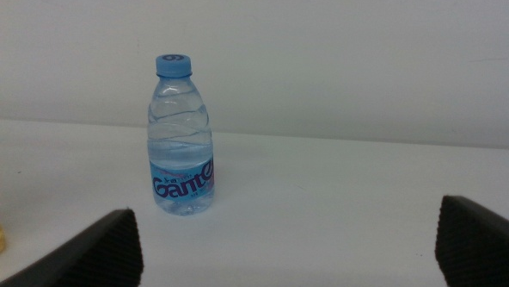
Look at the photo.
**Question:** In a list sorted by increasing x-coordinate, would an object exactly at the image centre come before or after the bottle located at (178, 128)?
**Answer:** after

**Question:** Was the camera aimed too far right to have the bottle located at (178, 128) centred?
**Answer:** yes

